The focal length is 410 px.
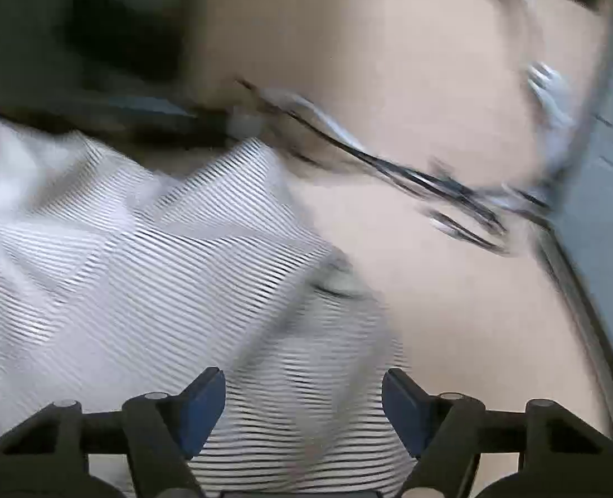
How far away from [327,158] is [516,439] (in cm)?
35.3

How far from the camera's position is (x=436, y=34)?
1.085 ft

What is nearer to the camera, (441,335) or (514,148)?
(441,335)

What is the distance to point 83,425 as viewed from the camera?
2.88 inches

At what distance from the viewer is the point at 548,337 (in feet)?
0.86

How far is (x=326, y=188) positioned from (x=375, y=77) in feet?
0.39

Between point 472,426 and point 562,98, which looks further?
point 562,98

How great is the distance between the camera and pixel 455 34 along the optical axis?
0.33 meters

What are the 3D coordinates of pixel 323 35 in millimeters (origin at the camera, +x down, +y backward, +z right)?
(-200, -354, 16)

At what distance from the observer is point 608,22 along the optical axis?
0.27 meters

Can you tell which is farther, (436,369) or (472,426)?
(436,369)

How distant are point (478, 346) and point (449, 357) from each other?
1.03 inches

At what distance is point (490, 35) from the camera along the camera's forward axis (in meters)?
0.32

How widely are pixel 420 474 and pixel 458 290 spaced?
0.805ft

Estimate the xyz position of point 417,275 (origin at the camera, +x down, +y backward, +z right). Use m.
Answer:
(0.019, -0.295, 0.081)

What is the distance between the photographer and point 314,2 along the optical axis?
1.111ft

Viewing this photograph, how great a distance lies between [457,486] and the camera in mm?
57
